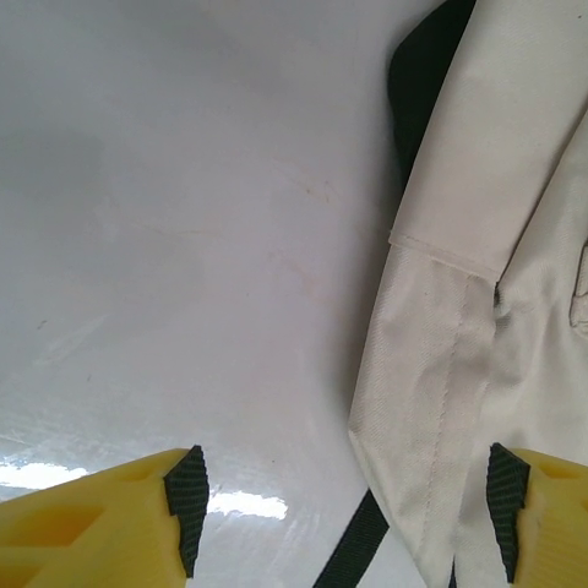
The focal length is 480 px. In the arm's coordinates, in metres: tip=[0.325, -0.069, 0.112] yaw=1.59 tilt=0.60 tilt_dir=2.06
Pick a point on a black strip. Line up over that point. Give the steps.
Black strip: at (355, 550)
Going straight down, the gripper lands at: (212, 344)
Error right in the image ≈ 0.060 m
Error up in the image ≈ -0.114 m
Image right, in the arm's axes = (cos(yaw), sin(yaw)) = (cos(1.59), sin(1.59)) = (-0.019, 1.000)
Image up, in the arm's axes = (-sin(yaw), cos(yaw)) = (-1.000, -0.019)
Move = error right × image right + error up × image up = 0.060 × (-0.019, 1.000) + (-0.114) × (-1.000, -0.019) = (0.113, 0.062) m
Target = tip + move = (0.325, -0.069) + (0.113, 0.062) = (0.438, -0.007) m
Length of the move = √(0.113² + 0.062²) = 0.129 m
Already lined up (within 0.02 m)? 0.129 ≥ 0.02, so no
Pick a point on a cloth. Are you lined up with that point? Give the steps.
Cloth: at (511, 337)
Going straight down, the gripper lands at: (212, 344)
Error right in the image ≈ 0.114 m
Error up in the image ≈ -0.007 m
Image right, in the arm's axes = (cos(yaw), sin(yaw)) = (cos(1.59), sin(1.59)) = (-0.019, 1.000)
Image up, in the arm's axes = (-sin(yaw), cos(yaw)) = (-1.000, -0.019)
Move = error right × image right + error up × image up = 0.114 × (-0.019, 1.000) + (-0.007) × (-1.000, -0.019) = (0.005, 0.114) m
Target = tip + move = (0.325, -0.069) + (0.005, 0.114) = (0.330, 0.045) m
Length of the move = √(0.005² + 0.114²) = 0.114 m
Lined up (within 0.02 m)? 0.114 ≥ 0.02, so no
